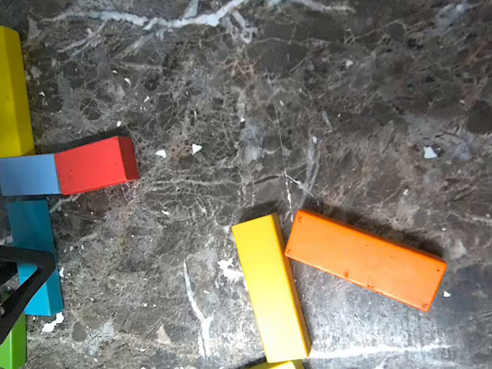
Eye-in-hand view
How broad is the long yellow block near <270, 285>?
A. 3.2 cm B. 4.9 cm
A
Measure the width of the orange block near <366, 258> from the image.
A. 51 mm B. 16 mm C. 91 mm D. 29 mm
D
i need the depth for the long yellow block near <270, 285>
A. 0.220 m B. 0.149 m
A
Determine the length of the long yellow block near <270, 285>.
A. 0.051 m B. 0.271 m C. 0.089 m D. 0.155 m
C
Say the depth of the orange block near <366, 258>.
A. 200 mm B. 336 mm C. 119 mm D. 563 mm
A
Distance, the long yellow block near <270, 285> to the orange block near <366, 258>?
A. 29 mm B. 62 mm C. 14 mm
B
